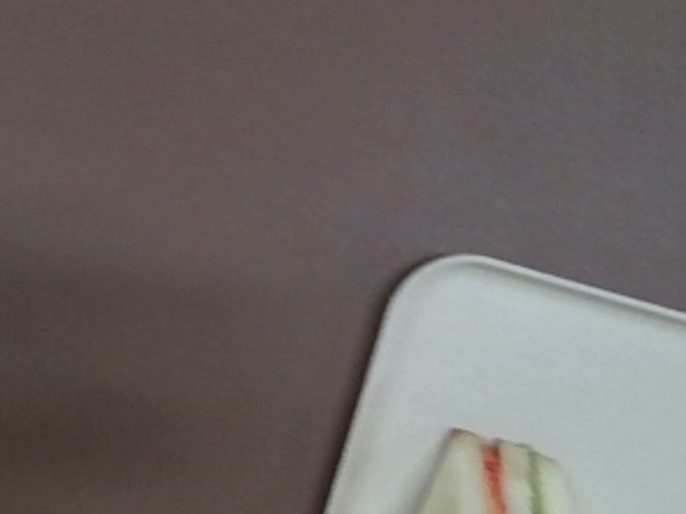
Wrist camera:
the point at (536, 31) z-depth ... 39.5 cm
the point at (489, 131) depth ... 39.5 cm
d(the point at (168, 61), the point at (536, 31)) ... 15.4 cm
